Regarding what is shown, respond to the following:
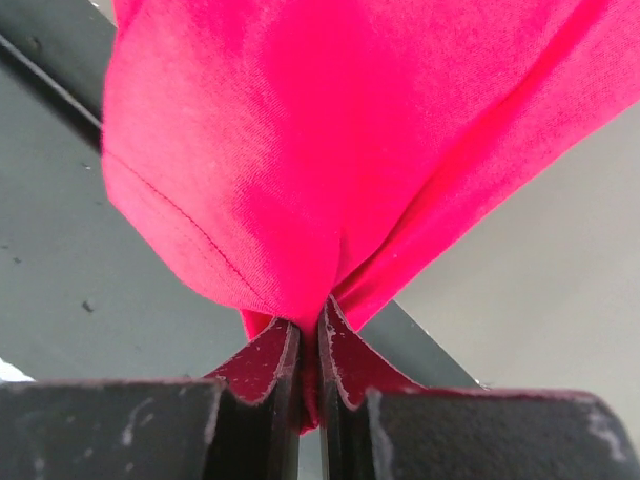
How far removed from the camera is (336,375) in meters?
0.077

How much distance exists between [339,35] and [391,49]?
0.063ft

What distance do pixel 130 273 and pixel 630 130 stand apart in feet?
0.700

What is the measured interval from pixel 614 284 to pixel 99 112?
23.7 centimetres

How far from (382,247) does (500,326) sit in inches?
3.39

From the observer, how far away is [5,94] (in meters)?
0.155

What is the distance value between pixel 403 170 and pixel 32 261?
16.0cm

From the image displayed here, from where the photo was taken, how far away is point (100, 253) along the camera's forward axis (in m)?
0.177

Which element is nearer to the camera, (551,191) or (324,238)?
(324,238)

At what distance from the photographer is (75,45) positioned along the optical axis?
156mm

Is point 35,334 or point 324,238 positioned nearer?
point 324,238

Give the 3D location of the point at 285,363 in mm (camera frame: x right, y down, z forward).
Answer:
(-7, 25, 83)

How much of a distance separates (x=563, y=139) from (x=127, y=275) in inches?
7.29

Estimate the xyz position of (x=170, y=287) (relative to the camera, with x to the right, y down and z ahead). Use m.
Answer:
(-0.067, 0.021, 0.183)

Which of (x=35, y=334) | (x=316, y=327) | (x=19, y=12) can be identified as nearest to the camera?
(x=316, y=327)

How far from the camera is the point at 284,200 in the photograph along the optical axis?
0.124 m

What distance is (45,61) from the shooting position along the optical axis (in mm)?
163

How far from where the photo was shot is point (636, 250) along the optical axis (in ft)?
0.587

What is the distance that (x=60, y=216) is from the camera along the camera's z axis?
0.560 feet

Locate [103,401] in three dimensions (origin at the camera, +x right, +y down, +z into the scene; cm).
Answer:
(-1.7, 1.3, 3.2)

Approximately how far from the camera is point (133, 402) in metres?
0.032

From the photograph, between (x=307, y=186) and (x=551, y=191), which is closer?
(x=307, y=186)

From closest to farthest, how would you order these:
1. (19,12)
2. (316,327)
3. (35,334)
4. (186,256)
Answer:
(316,327) < (186,256) < (19,12) < (35,334)
